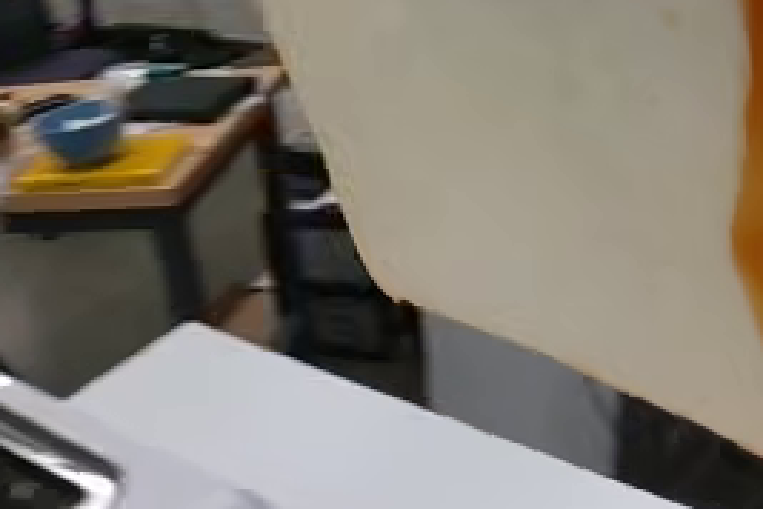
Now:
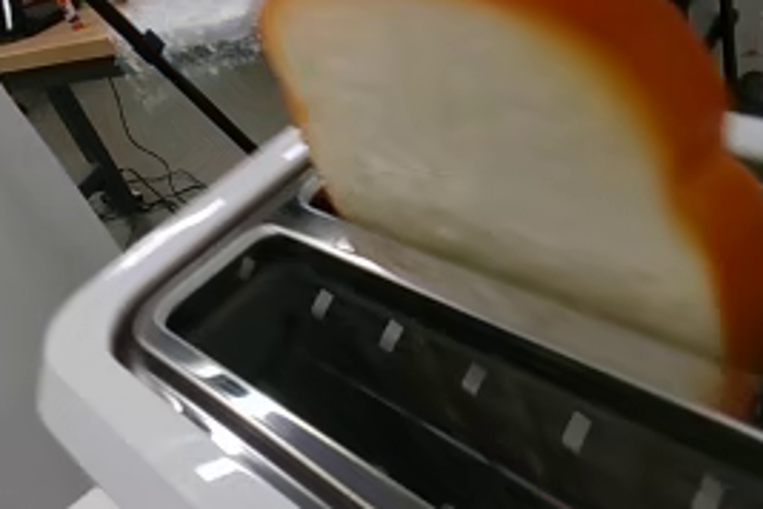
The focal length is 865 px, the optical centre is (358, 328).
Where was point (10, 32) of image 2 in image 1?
out of view
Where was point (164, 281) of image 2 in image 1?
out of view
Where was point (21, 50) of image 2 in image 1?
out of view
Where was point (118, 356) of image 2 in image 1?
out of view
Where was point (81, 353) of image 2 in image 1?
out of view
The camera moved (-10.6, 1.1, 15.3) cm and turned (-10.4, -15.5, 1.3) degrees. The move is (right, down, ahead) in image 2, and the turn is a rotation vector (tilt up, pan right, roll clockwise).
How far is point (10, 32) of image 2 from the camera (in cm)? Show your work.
Match in image 1: out of view, so can't triangulate
Estimated depth ≈ 140.3 cm
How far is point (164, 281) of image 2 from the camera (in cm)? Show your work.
Match in image 1: out of view, so can't triangulate
Estimated depth ≈ 21.8 cm
